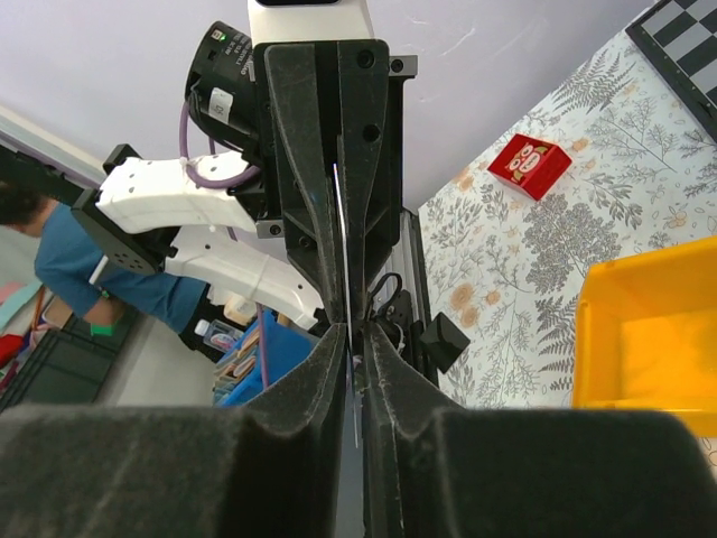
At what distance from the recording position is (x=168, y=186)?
39.5 cm

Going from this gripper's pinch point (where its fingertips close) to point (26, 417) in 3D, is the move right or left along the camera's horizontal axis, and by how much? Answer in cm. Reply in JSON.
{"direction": "left", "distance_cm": 2.4}

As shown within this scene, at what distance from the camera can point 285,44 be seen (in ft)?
0.61

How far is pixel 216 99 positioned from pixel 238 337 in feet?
2.43

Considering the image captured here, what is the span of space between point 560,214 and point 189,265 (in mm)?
436

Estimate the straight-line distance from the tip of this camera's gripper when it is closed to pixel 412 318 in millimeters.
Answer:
512

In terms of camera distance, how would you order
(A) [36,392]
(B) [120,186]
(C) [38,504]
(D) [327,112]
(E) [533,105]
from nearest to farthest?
(C) [38,504], (D) [327,112], (B) [120,186], (E) [533,105], (A) [36,392]

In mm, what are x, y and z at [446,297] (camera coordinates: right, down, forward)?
(121, 33, 611)

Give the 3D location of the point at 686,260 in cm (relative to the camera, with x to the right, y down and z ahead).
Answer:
(22.7, -0.9, 30.1)

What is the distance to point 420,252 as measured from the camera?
0.72 metres

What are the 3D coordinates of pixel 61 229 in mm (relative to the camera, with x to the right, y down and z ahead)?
(-793, -118, 1157)

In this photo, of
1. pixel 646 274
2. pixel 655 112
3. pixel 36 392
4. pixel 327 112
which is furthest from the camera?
pixel 36 392

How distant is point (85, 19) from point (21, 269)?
6.261 ft

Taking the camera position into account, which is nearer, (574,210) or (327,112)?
(327,112)

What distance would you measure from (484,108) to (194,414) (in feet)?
2.51

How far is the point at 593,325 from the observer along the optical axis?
0.37 metres

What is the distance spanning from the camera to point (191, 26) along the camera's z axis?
2.082ft

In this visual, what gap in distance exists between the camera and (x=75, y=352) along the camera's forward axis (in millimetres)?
1988

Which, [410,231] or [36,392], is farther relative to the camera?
[36,392]

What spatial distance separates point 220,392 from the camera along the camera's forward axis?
0.83 metres

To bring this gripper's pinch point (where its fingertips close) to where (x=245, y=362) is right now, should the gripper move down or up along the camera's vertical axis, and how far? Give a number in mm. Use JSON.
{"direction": "down", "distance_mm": 144}

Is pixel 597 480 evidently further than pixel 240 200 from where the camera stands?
No

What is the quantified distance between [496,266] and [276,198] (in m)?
0.39

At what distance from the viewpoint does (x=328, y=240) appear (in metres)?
0.17

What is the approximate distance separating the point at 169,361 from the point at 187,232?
1915mm

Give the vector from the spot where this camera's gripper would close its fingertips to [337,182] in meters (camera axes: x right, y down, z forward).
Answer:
(-0.007, -0.058, 0.035)

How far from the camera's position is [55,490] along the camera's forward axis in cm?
3.0
